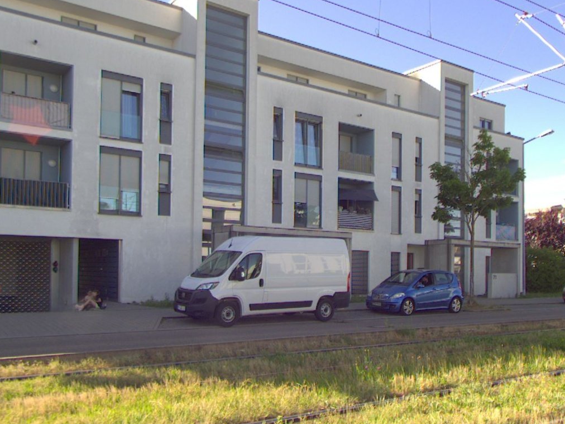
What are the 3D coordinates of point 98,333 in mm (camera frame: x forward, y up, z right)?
(11034, -2401, -3781)

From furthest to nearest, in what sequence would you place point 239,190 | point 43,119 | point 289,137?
point 289,137, point 239,190, point 43,119

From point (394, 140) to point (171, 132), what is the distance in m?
13.3

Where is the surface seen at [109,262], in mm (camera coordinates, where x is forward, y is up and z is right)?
(21823, -1972, -6970)

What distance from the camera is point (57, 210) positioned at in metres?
19.8

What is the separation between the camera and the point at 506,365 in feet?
26.4

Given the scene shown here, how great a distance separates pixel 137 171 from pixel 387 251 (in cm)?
1437

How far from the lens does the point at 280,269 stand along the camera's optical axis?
627 inches

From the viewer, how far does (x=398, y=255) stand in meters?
30.2

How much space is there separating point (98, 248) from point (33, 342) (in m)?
14.0

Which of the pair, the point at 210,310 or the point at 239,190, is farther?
the point at 239,190

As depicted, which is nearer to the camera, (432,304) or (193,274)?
(193,274)

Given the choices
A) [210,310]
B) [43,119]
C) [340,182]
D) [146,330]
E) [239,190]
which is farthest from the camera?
[340,182]

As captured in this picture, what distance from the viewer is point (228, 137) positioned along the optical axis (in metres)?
26.1

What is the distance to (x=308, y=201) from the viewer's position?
26.9 m

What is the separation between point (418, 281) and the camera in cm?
1965

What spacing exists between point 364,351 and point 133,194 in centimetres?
1498

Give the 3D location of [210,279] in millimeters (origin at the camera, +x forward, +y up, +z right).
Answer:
(14771, -1747, -1960)

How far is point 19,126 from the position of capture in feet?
63.5

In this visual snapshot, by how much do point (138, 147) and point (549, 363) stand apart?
1715 cm

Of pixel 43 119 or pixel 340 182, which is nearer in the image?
pixel 43 119

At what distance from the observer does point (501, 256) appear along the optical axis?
31435 mm

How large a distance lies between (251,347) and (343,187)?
19584mm
